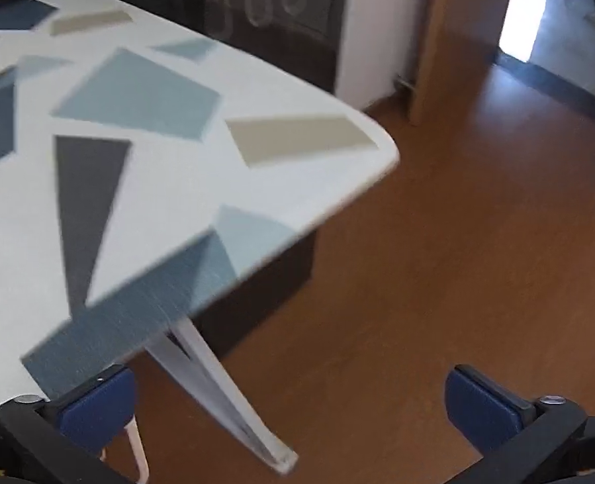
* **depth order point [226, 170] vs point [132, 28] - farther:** point [132, 28]
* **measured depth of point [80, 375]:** 189 mm
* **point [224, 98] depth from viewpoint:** 342 mm
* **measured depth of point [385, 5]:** 1265 mm
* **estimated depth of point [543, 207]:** 1379 mm
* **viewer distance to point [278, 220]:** 256 mm
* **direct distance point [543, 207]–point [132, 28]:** 1313 mm
